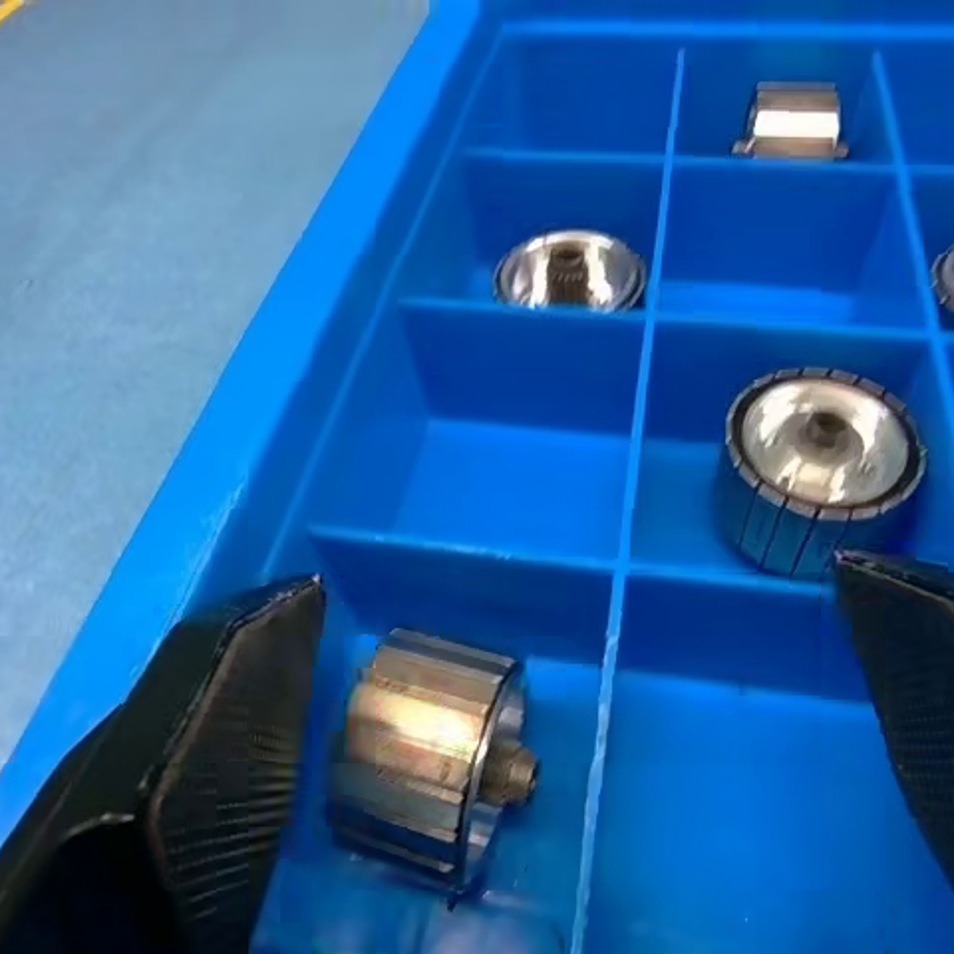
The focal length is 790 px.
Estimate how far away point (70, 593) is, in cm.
16.6
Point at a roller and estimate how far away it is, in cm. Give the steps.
Location: (428, 752)
Endpoints: (384, 857), (486, 650)
Span in the image = √((486 - 384)² + (857 - 650)²) = 231 px
True span ≈ 3.3 cm
Distance from the camera = focal length × true span / span in the image = 790 × 3.3 / 231 = 11.3 cm
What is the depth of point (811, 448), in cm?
14.3
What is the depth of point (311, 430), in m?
0.13
